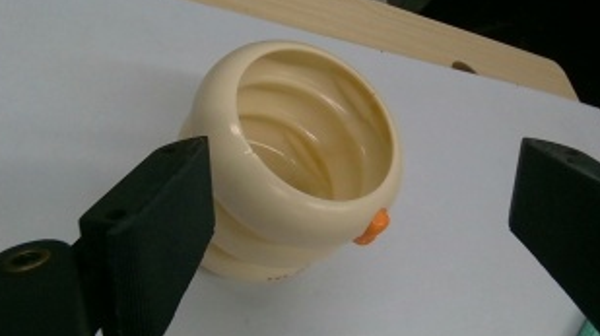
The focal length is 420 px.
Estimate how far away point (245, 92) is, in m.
0.210
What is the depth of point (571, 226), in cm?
8.8
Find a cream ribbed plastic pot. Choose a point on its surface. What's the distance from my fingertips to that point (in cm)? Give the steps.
Where the fingertips would meet: pixel (373, 167), depth ≈ 11.2 cm
Cream ribbed plastic pot: pixel (288, 113), depth ≈ 23.6 cm
Forward = object depth − fingertip depth = 23.6 − 11.2 = 12.4 cm
Right of the fingertips ≈ -3.6 cm
Down from the fingertips ≈ -2.8 cm
Straight-line distance = √(forward² + right² + down²) = √(12.4² + (-3.6)² + (-2.8)²) = 13.2 cm
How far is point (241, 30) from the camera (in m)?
0.328
